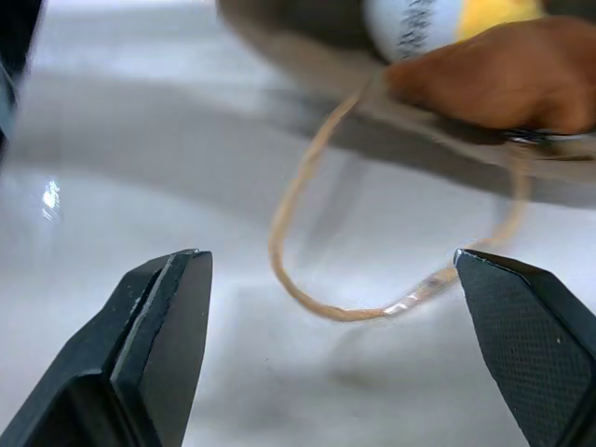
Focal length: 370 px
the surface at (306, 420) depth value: 11 cm.
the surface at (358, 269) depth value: 14 cm.
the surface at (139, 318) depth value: 6 cm.
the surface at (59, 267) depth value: 15 cm.
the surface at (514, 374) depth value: 8 cm.
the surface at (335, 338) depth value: 12 cm.
